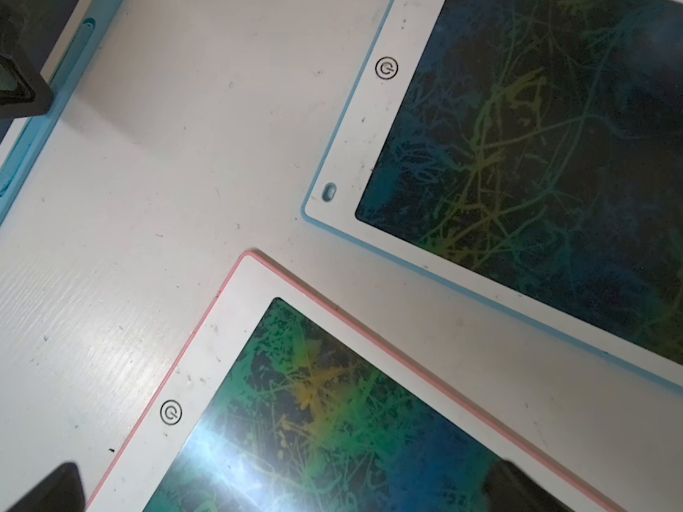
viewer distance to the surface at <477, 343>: 228 millimeters.
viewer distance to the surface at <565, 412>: 225 millimeters.
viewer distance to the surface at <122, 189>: 232 millimeters.
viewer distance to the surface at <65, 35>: 243 millimeters.
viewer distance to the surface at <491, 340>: 228 millimeters.
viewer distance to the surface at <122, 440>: 214 millimeters.
